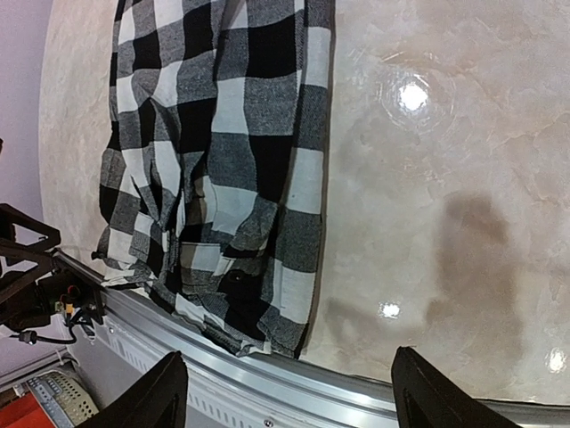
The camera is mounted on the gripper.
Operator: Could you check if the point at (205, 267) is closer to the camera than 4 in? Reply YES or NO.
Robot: NO.
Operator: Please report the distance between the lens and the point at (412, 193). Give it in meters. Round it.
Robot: 0.17 m.
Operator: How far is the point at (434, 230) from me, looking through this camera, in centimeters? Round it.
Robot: 16 cm.
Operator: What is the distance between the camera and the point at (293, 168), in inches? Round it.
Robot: 7 in.
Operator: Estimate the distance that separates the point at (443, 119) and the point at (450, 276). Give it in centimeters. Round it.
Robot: 9 cm.
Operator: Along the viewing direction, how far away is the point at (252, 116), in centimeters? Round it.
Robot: 18 cm.
